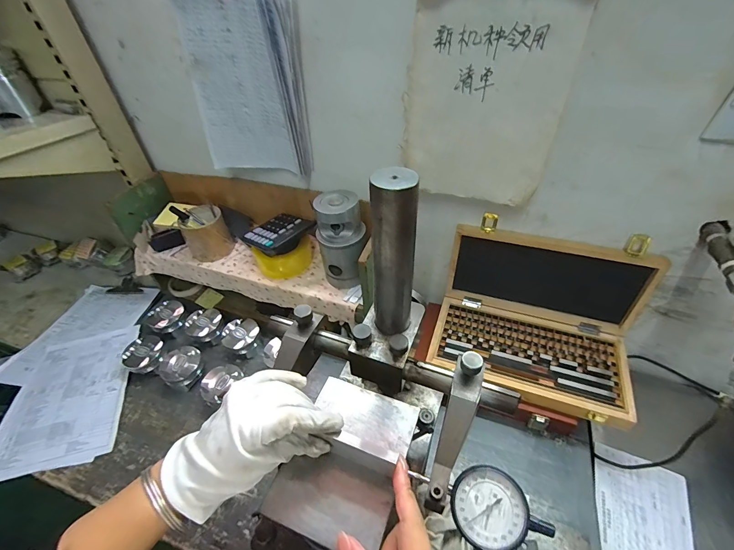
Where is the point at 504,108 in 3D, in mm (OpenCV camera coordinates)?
(196, -237, 489)

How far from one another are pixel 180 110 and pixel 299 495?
2.449 feet

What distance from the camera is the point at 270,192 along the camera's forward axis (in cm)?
77.5

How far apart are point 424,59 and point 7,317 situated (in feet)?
3.852

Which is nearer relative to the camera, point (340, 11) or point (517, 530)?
point (517, 530)

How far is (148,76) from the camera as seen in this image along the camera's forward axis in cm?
68.4

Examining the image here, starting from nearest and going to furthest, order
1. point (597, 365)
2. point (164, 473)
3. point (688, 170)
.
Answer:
1. point (164, 473)
2. point (688, 170)
3. point (597, 365)

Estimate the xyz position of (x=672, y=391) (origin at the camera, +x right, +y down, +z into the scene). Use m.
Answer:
(0.672, 0.258, 0.757)

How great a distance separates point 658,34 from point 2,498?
235.4 cm

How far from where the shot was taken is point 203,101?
0.619 meters

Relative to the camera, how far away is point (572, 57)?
16.82 inches

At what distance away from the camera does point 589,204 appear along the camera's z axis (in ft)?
1.858

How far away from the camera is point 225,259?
76.4 cm

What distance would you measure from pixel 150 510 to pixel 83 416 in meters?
0.556

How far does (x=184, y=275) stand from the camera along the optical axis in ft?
2.599

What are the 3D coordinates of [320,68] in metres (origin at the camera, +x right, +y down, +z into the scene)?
(-0.076, -0.341, 0.564)

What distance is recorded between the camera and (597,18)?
419 mm

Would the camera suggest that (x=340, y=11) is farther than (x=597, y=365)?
No

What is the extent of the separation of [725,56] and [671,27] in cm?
7.0

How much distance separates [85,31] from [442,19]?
67.3cm

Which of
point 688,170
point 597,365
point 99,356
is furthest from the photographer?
point 99,356

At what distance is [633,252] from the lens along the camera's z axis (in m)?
0.572

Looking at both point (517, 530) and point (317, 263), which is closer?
point (517, 530)
